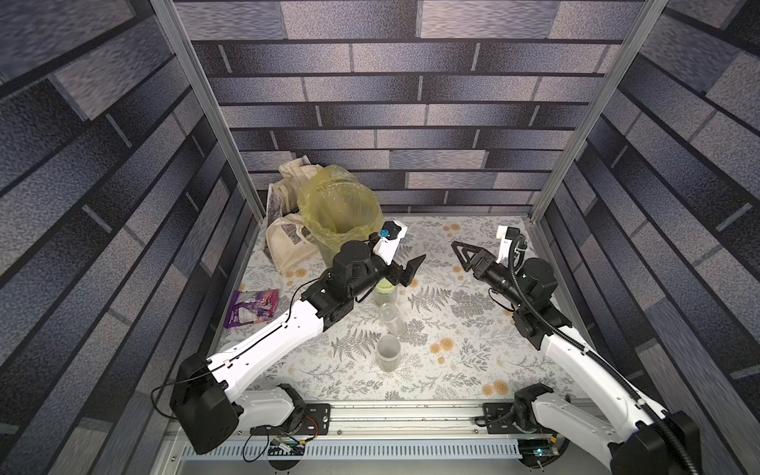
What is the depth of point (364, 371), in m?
0.837
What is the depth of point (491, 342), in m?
0.888
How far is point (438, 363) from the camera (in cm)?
85.0
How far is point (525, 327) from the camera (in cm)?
57.4
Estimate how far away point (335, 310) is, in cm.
53.3
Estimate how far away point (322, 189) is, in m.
0.940
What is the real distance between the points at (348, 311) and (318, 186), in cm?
51.2
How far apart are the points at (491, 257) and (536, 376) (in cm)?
44.6
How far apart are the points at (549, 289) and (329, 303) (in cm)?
42.0
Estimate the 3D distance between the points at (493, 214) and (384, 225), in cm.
84.8
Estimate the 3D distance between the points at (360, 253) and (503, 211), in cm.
95.1
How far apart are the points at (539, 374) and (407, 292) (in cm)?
45.2
